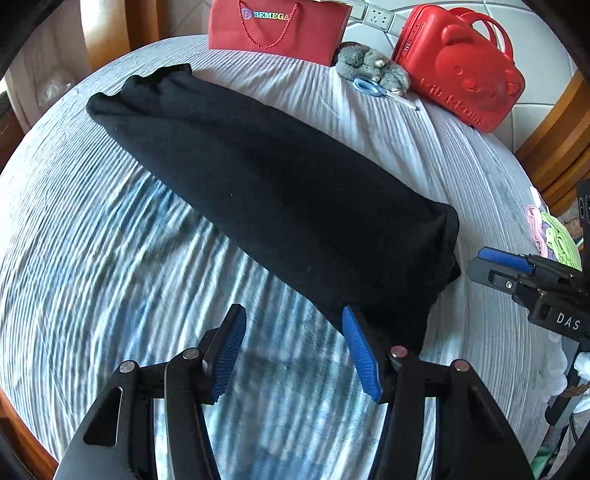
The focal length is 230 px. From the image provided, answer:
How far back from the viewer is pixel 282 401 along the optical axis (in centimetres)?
12.0

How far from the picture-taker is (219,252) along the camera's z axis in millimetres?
155

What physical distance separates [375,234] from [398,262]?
2.6 cm

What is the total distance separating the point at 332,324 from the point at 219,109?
231 millimetres

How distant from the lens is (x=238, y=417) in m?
0.112

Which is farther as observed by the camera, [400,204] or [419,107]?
[419,107]

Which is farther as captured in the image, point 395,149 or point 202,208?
point 395,149

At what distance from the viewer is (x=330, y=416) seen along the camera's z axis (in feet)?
0.388

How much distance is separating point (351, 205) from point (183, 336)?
0.488ft

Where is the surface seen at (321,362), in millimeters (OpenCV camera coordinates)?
(20, 71, 134)

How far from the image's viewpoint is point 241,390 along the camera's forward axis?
0.393 ft

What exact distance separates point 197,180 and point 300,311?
121mm

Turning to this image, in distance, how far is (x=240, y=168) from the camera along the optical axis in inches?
6.14

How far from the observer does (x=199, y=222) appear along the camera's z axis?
0.161 meters

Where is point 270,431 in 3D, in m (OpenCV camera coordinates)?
(-0.013, 0.113, 0.110)

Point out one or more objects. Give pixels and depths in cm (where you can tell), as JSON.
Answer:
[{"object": "bed", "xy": [92, 258]}, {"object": "long black knitted garment", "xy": [280, 192], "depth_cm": 15.1}, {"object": "cord handle", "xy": [283, 33]}]

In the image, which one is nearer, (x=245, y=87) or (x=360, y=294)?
(x=360, y=294)

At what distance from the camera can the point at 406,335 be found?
0.130 metres
